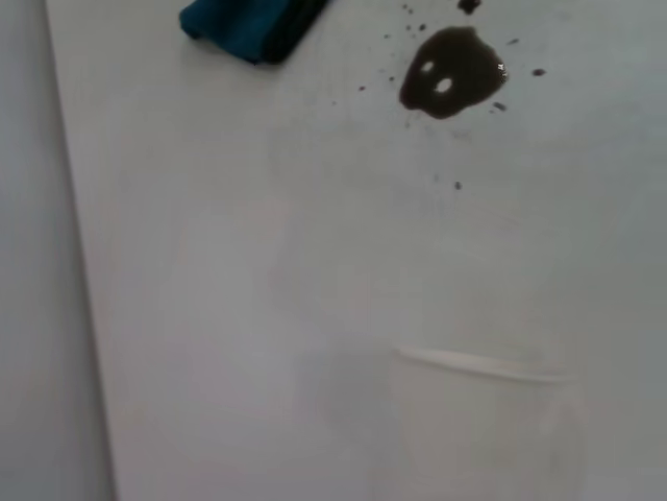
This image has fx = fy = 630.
Query: Compare pixel <27, 394> with pixel <452, 222>: which one is closer to the camera?
A. pixel <27, 394>
B. pixel <452, 222>
Result: B
Query: How far from the rag near <249, 21> is pixel <423, 421>?
A. 17 cm
B. 26 cm
Result: B
Query: Let me know the depth of the rag near <249, 21>.
A. 18 cm
B. 8 cm
C. 39 cm
D. 4 cm
Result: C
